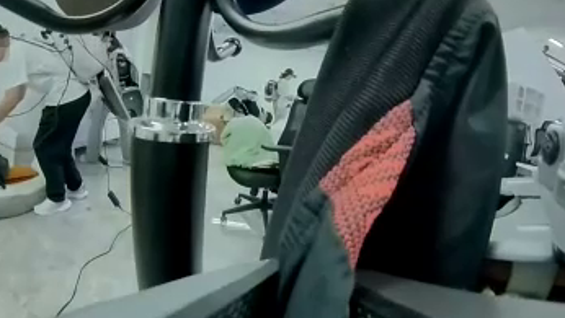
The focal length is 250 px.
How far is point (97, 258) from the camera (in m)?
1.133
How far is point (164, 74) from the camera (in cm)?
12.7
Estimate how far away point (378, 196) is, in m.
0.077
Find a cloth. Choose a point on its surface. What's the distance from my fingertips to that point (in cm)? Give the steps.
Where the fingertips would meet: at (307, 253), depth ≈ 11.0 cm
Cloth: at (244, 137), depth ≈ 184.7 cm
Ahead = object depth − fingertip depth = 184.7 − 11.0 = 173.7 cm
Right of the fingertips ≈ -36.0 cm
Down from the fingertips ≈ -7.1 cm
Total distance = √(ahead² + right² + down²) = √(173.7² + (-36.0)² + (-7.1)²) = 177.5 cm
